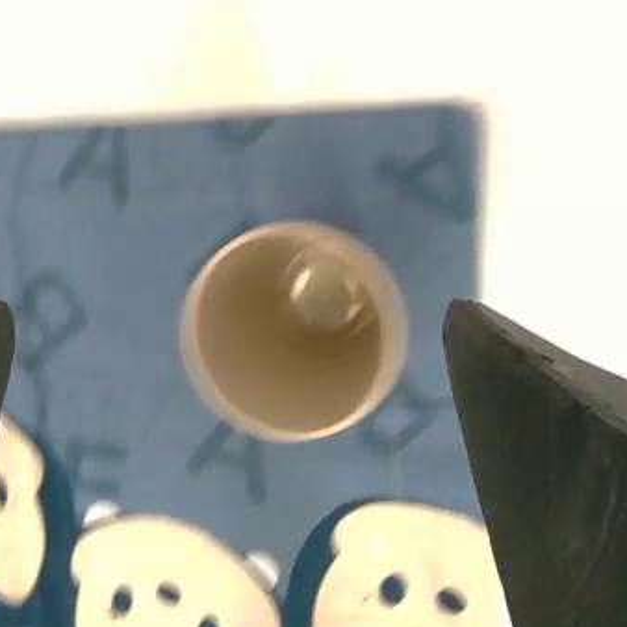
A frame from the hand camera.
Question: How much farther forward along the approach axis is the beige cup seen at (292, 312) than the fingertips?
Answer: 144 millimetres

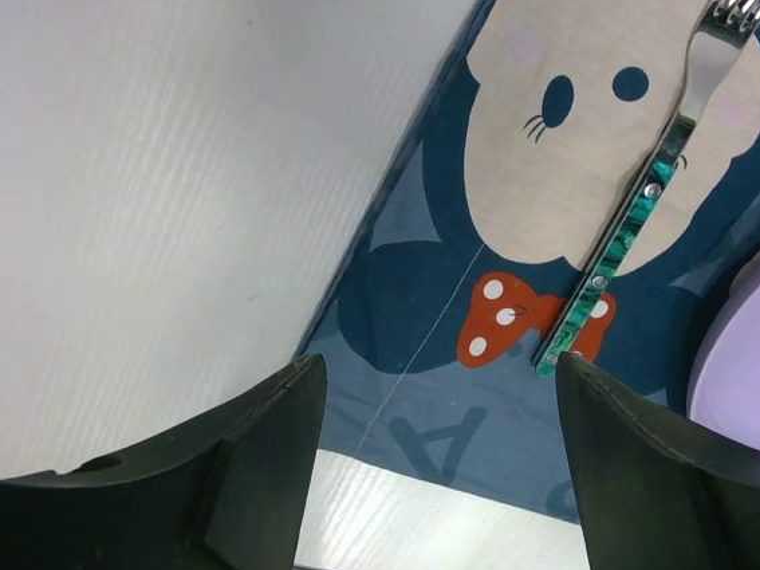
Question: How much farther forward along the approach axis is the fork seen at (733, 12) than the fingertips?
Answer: 134 millimetres

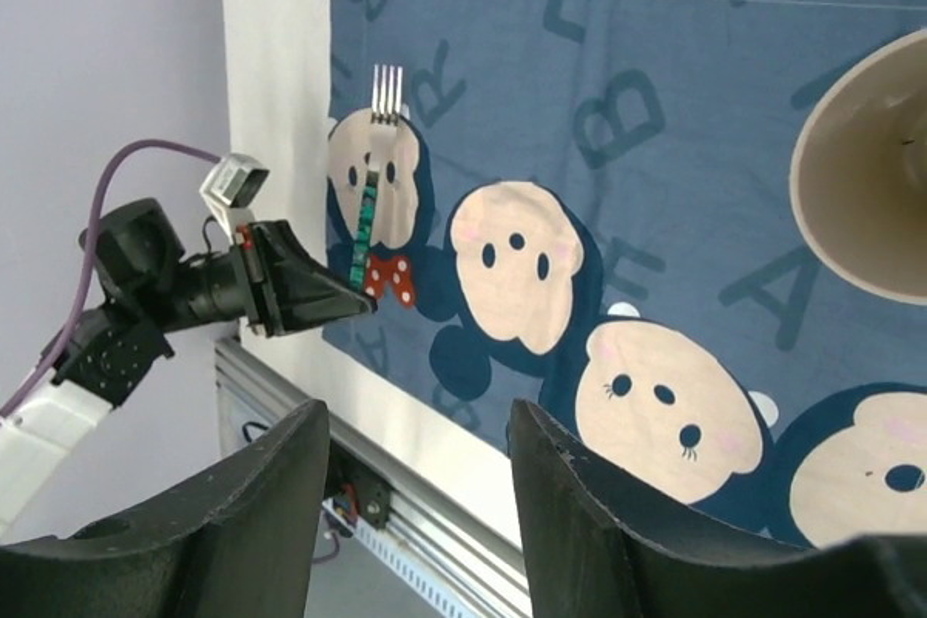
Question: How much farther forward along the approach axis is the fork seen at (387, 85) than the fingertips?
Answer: 416 millimetres

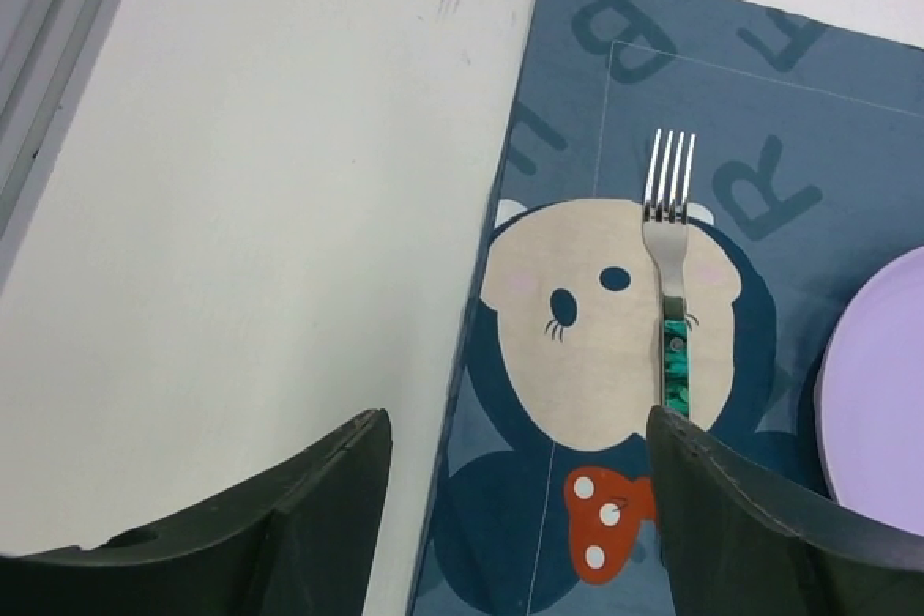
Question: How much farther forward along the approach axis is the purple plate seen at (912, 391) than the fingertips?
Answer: 103 millimetres

